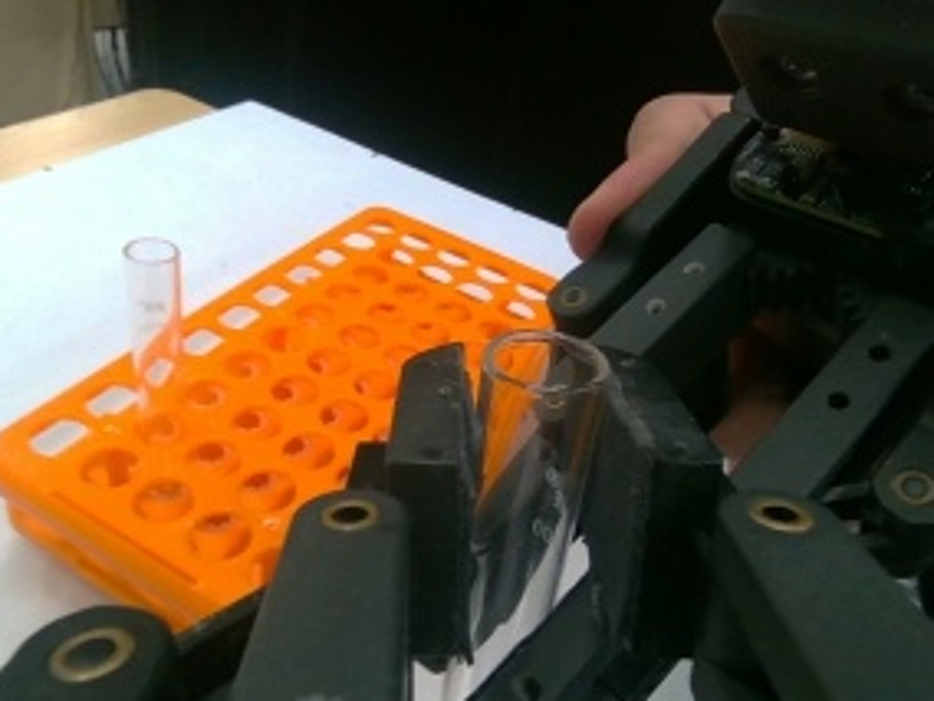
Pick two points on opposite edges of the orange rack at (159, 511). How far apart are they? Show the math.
True size ~ 24.2 cm
Edge pixels: (57, 555), (519, 263)
Size in the image = sqrt((519 - 57)**2 + (555 - 263)**2) = 547 px
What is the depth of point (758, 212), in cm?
12.0
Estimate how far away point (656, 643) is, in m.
0.080
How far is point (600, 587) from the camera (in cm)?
8.4
